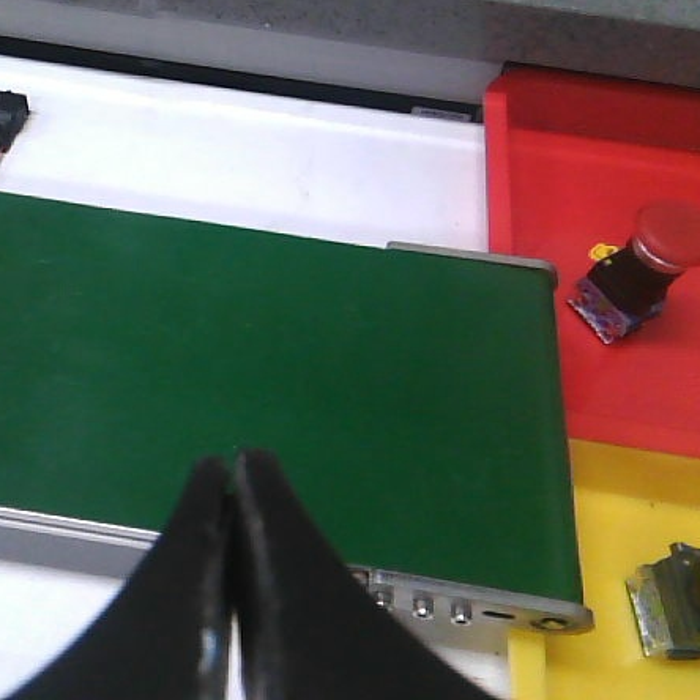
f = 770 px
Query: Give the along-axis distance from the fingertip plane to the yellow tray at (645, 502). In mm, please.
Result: about 209 millimetres
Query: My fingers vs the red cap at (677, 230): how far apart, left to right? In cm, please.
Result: 20.6 centimetres right
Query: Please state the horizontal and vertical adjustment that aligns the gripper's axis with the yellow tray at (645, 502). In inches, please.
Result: 7.7 inches right, then 5.7 inches down
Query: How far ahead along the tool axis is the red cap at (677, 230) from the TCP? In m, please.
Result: about 0.247 metres
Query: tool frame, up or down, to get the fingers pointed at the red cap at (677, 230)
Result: down
